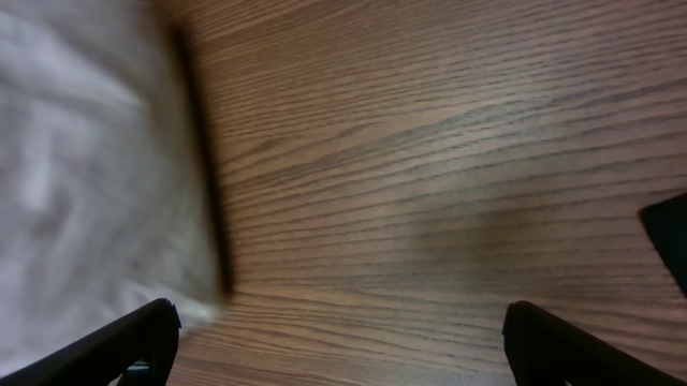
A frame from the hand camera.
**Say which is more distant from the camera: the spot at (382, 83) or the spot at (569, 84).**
spot at (382, 83)

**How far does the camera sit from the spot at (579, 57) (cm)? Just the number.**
19.7

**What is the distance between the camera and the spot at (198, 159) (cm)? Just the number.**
30.8

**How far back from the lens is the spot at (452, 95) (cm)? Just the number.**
22.5

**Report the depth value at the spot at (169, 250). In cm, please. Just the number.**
30.4

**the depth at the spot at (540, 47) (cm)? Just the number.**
20.4

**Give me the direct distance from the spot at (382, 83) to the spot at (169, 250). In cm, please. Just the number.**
22.9

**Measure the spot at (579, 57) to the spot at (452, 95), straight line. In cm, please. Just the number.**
7.1

